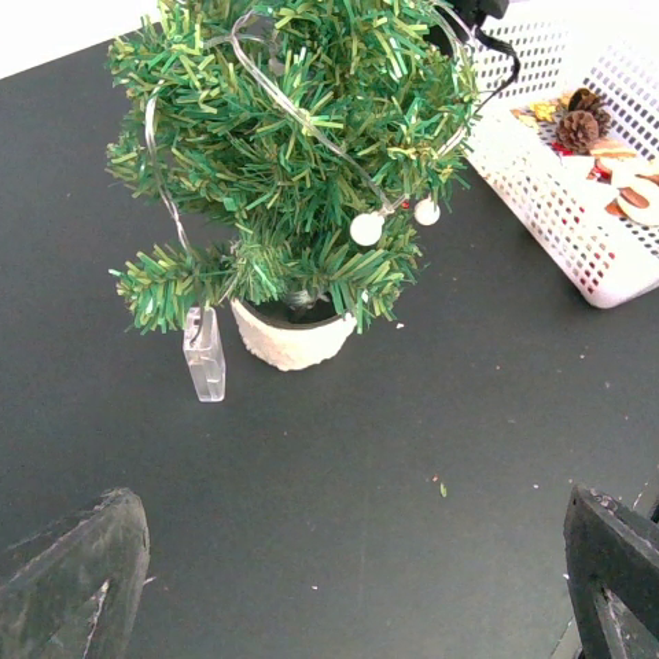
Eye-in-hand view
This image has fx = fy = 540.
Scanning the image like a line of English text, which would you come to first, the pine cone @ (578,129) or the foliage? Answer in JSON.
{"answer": "the foliage"}
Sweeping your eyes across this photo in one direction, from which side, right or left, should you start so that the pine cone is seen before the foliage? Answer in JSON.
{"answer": "right"}
